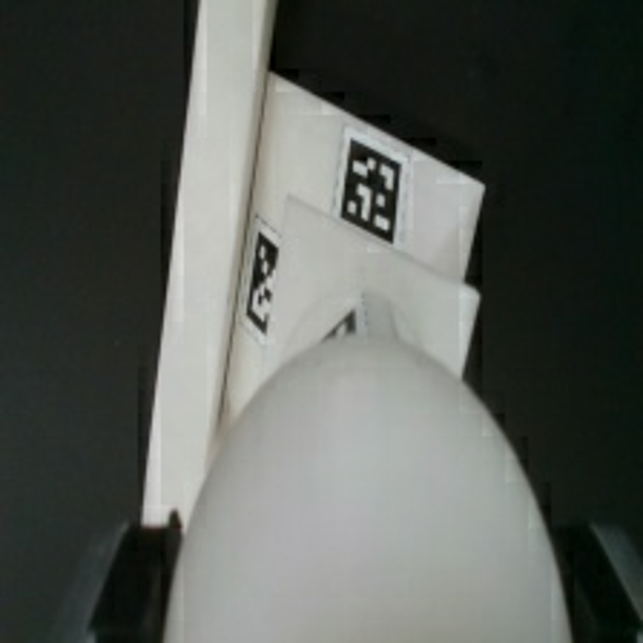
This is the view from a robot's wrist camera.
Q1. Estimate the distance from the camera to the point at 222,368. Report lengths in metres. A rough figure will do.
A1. Around 0.17 meters.

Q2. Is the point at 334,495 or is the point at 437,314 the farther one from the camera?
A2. The point at 437,314.

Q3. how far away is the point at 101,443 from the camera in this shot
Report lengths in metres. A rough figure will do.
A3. Around 0.20 meters.

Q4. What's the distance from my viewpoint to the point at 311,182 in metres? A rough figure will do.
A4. Around 0.17 meters.

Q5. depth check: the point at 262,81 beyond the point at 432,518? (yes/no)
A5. Yes.

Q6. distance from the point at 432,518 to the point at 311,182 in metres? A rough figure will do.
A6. Around 0.12 meters.

